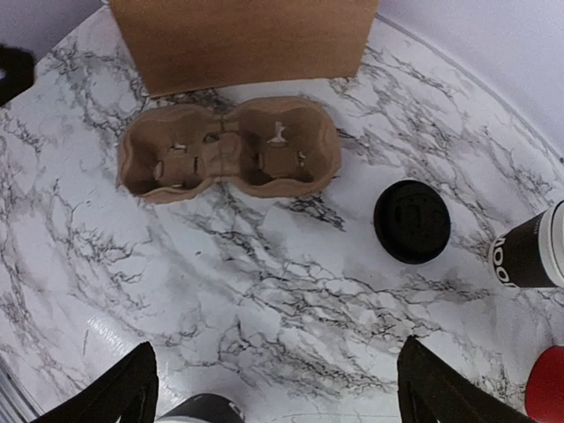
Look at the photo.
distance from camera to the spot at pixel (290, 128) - 30.9 cm
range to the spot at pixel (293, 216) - 29.9 cm
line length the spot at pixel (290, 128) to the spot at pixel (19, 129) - 39.6 cm
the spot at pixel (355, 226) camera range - 29.7 cm
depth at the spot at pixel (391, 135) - 33.0 cm
